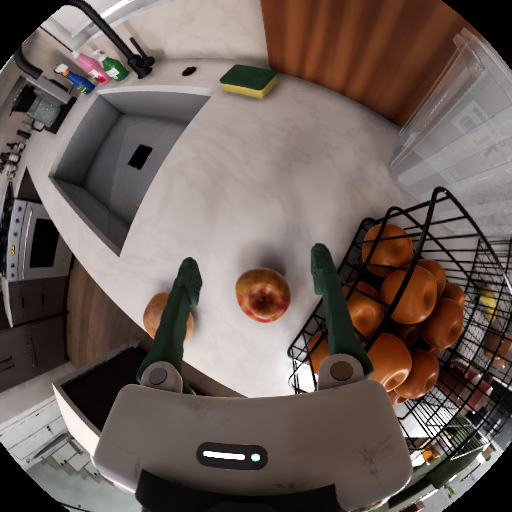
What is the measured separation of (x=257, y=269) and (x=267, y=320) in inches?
2.48

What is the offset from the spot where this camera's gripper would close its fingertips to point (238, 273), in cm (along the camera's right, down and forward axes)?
(-2.4, 1.6, 10.4)

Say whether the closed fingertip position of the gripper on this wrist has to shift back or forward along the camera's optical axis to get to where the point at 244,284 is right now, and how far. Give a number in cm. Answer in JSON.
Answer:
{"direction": "forward", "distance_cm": 3.8}

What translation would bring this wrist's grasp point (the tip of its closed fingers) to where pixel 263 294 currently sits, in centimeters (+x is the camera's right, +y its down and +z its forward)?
(1.1, 3.6, 4.7)

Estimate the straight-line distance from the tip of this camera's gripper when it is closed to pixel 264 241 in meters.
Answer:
0.104

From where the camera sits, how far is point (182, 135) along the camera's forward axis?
29.3 cm

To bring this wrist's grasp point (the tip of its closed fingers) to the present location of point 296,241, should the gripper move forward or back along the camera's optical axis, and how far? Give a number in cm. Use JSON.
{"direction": "forward", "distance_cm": 9.3}

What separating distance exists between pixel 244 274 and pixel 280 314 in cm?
6.4

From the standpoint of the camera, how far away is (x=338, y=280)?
0.388 ft

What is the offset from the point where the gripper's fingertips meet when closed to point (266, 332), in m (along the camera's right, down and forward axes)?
(0.018, 0.108, 0.100)

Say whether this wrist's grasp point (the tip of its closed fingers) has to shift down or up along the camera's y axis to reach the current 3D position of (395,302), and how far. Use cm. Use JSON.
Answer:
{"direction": "down", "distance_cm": 2.2}

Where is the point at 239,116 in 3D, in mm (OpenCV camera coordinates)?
(-30, -251, 278)

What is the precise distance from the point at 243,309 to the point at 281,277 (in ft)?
0.199

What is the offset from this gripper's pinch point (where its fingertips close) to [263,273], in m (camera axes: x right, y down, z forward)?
(0.010, 0.011, 0.045)

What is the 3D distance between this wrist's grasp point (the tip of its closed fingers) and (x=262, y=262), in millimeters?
100

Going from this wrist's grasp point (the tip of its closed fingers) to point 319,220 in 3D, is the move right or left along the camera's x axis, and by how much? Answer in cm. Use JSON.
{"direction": "right", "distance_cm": 9.4}

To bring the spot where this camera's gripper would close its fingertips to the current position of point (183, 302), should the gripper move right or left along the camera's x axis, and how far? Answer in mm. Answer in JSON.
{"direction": "left", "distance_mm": 51}

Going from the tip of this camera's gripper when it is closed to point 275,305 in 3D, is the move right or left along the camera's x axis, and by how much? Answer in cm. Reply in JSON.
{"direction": "right", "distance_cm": 2.4}

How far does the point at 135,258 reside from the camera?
1.005ft

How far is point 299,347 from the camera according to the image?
0.270m
